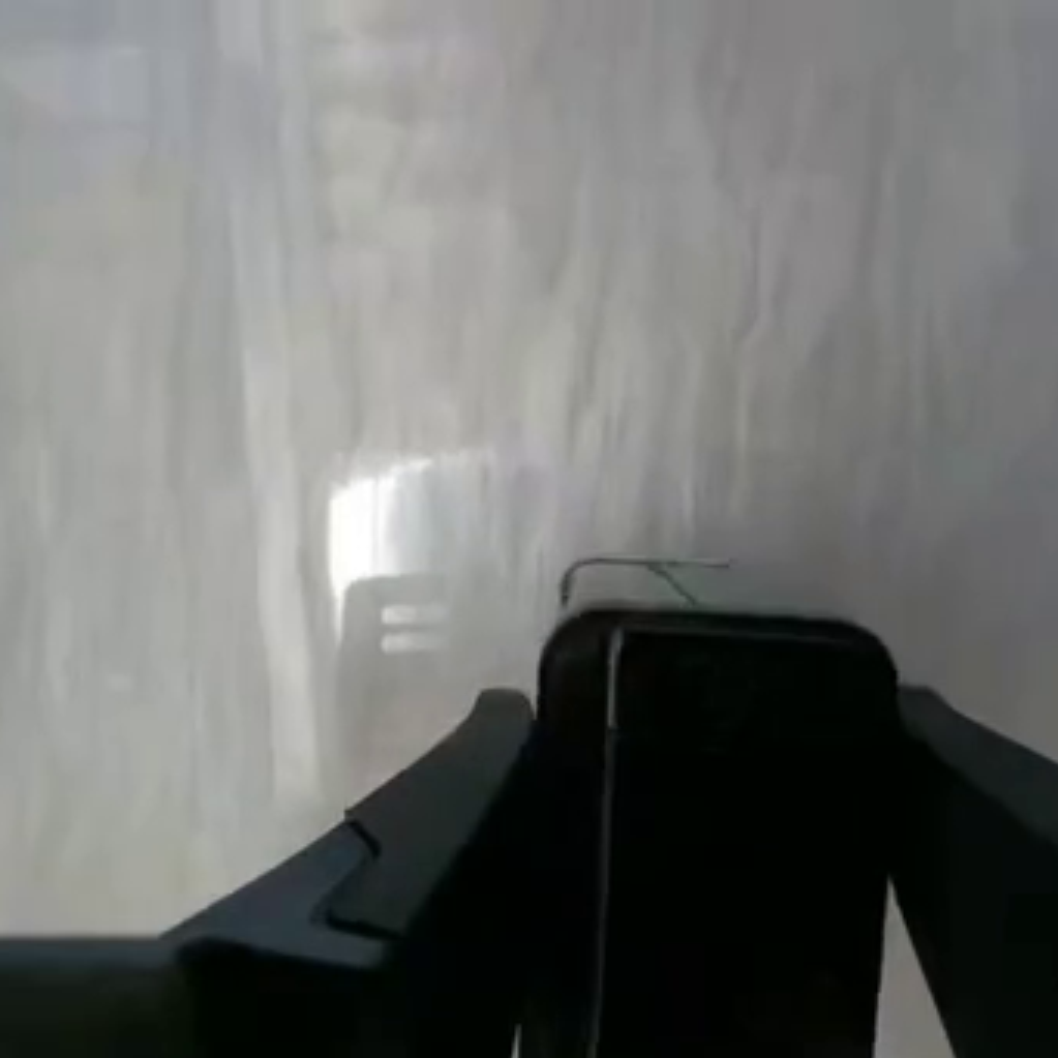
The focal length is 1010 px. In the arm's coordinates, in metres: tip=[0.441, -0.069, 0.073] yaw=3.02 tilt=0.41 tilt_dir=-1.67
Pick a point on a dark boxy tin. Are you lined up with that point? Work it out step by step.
Dark boxy tin: pixel (715, 839)
Where the gripper would land: (706, 743)
Gap right in the picture ≈ -0.001 m
Gap up in the picture ≈ -0.007 m
Picture right, in the arm's axes = (cos(yaw), sin(yaw)) = (cos(3.02), sin(3.02)) = (-0.993, 0.121)
Picture up, in the arm's axes = (-sin(yaw), cos(yaw)) = (-0.121, -0.993)
Move = gap right × picture right + gap up × picture up = -0.001 × (-0.993, 0.121) + (-0.007) × (-0.121, -0.993) = (0.002, 0.007) m
Target = tip + move = (0.441, -0.069) + (0.002, 0.007) = (0.443, -0.062) m
Distance to move = √(0.002² + 0.007²) = 0.007 m
Lined up (within 0.02 m)? 0.007 < 0.02, so yes
